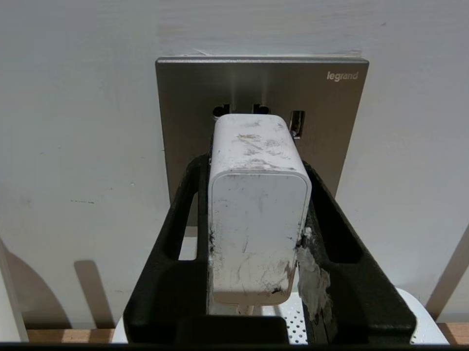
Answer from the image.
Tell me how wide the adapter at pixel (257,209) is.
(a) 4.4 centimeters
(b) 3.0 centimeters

(b) 3.0 centimeters

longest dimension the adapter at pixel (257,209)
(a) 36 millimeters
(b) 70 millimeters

(b) 70 millimeters

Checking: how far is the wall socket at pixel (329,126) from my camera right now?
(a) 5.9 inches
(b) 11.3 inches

(a) 5.9 inches

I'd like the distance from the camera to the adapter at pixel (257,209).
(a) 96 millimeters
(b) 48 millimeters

(a) 96 millimeters

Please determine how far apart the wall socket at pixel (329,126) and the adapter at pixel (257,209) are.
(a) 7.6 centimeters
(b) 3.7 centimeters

(a) 7.6 centimeters

